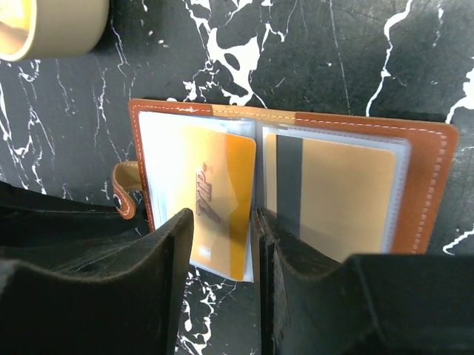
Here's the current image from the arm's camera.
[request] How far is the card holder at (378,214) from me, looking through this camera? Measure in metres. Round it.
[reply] It's 0.12 m away.
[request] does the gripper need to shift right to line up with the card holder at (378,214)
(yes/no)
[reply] yes
